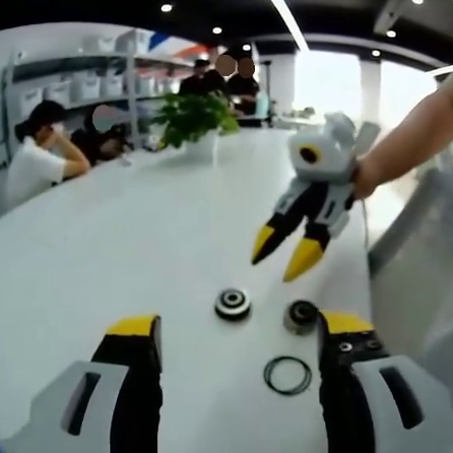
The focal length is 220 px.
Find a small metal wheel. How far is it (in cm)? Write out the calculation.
Pixel: (233, 307)
Edge pixels: (215, 305), (250, 305)
Apparent size = 250 - 215 = 35 px
Real size: about 4.0 cm
Distance = focal length * real size / apparent size = 220 * 4.0 / 35 = 25.1 cm
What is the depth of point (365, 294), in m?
0.250
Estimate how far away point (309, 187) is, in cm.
26.2
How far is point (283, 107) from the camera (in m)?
4.655
